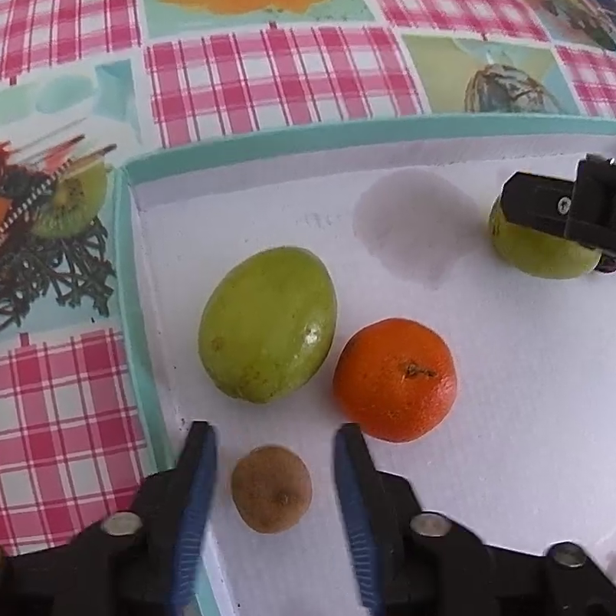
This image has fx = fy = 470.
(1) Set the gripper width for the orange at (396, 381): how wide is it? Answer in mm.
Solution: 38mm
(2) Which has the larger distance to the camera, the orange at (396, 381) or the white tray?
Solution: The white tray
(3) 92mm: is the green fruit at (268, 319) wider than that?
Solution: Nope
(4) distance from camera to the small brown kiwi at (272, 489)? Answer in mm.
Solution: 131mm
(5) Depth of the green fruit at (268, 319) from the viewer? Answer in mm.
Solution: 128mm
